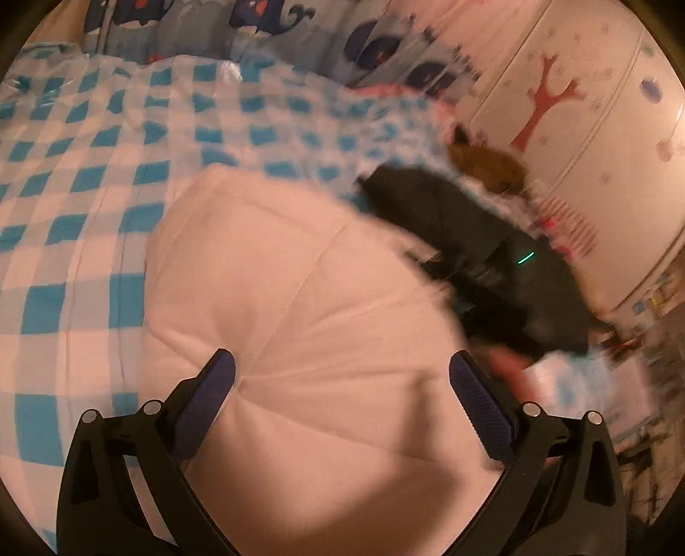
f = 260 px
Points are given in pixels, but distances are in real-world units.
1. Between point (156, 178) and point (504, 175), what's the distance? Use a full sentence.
The Euclidean distance from point (156, 178) to point (504, 175) measures 115.1 cm.
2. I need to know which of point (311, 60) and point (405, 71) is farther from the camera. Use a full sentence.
Of point (311, 60) and point (405, 71), the one sitting further away is point (405, 71).
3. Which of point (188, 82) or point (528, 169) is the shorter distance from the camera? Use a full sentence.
Of point (188, 82) and point (528, 169), the one in front from the camera's view is point (188, 82).
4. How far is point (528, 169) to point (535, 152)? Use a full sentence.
A straight line from point (528, 169) to point (535, 152) would be 10.7 cm long.
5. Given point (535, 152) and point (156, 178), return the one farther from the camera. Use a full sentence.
For point (535, 152) versus point (156, 178), the deeper object is point (535, 152).
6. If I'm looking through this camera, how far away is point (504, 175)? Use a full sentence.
From where the picture was taken, point (504, 175) is about 88.4 cm away.
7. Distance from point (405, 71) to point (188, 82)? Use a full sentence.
Point (405, 71) lies at a distance from point (188, 82) of about 85.2 cm.
